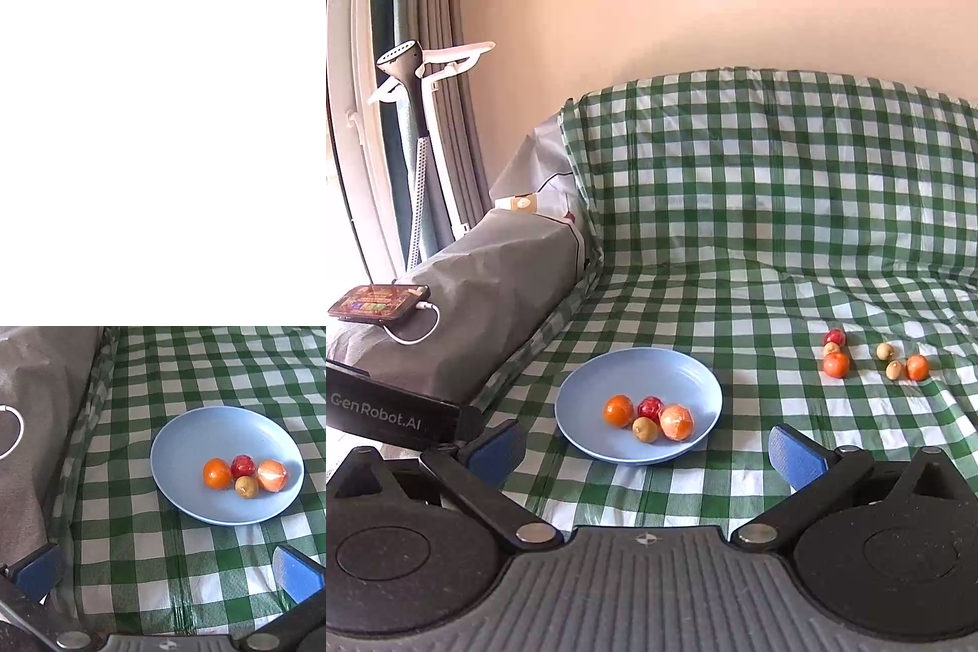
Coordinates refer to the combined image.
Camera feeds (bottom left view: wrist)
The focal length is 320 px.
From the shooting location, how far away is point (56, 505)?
1.212ft

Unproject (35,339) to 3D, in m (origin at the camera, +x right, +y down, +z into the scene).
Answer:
(-0.174, -0.199, 0.377)

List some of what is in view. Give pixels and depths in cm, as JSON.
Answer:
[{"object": "small tan fruit", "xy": [246, 486], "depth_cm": 37.5}, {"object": "blue plate", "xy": [180, 439], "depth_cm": 43.7}, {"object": "wrapped orange fruit", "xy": [273, 475], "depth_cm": 37.0}]

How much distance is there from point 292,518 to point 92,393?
354 mm

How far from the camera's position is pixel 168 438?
431mm

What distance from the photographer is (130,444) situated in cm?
44.7

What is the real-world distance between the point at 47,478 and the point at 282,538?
279 mm

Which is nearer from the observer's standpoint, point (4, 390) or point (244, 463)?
point (4, 390)

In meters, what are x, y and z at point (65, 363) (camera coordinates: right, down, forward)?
(-0.139, -0.176, 0.415)

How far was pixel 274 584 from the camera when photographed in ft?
1.069

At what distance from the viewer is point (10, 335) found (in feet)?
1.193

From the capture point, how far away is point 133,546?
357 mm

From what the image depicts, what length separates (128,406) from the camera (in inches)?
19.89

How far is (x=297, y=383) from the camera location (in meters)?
0.518

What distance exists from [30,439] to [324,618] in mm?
318

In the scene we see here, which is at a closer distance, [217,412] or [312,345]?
[217,412]

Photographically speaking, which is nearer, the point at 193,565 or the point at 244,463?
the point at 193,565

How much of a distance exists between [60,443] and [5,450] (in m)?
0.124
